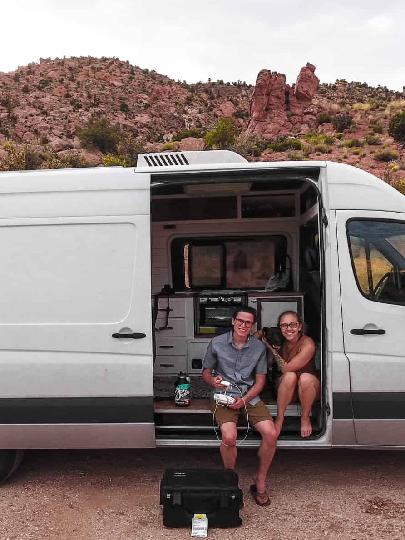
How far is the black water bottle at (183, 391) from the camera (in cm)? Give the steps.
Endpoints: (182, 370), (182, 406)
True size ≈ 31.5 cm
Apparent size = 406 - 370 = 36 px
Focal length ≈ 540 px
Distance = focal length × true size / apparent size = 540 × 31.5 / 36 = 472.5 cm
